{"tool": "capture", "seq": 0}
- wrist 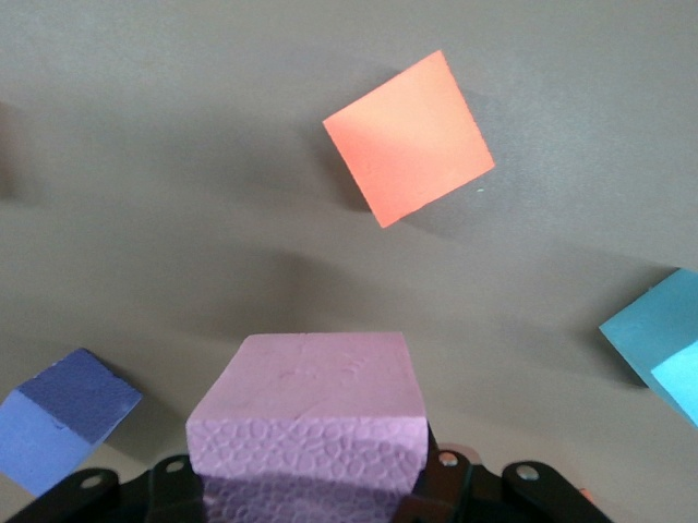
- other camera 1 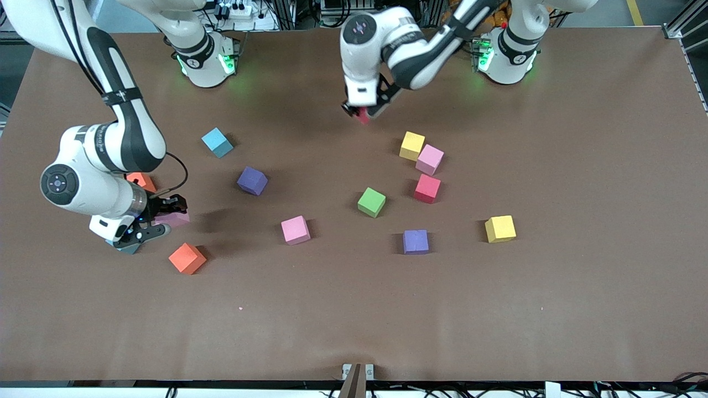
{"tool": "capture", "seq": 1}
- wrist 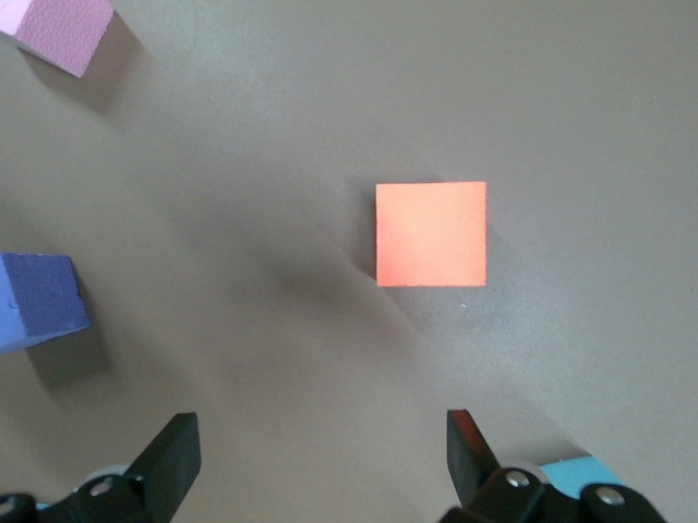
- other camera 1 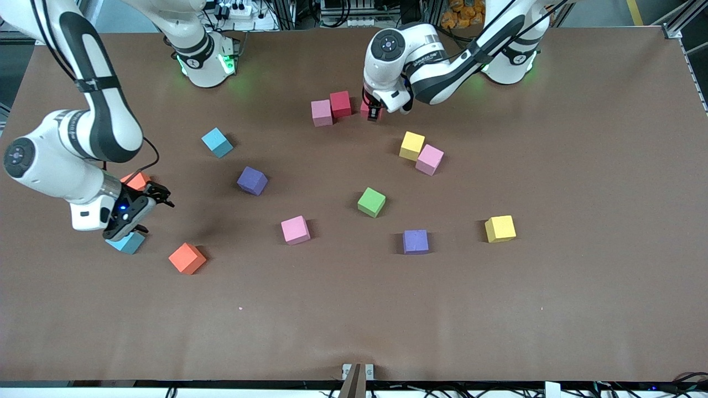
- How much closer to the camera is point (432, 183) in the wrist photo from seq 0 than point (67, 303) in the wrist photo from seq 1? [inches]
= 4.1
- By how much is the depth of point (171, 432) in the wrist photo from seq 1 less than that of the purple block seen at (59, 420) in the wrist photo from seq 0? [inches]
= 4.9
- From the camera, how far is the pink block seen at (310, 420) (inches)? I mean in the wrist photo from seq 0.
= 4.3
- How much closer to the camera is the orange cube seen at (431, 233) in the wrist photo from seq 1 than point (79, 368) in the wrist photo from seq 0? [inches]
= 2.1
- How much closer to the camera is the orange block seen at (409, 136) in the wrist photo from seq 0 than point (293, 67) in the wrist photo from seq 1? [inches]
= 4.4
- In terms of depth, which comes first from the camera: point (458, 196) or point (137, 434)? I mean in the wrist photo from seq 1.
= point (458, 196)
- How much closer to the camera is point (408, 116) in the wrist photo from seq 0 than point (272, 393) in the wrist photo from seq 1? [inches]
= 4.4
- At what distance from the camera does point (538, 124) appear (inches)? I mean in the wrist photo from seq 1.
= 11.4
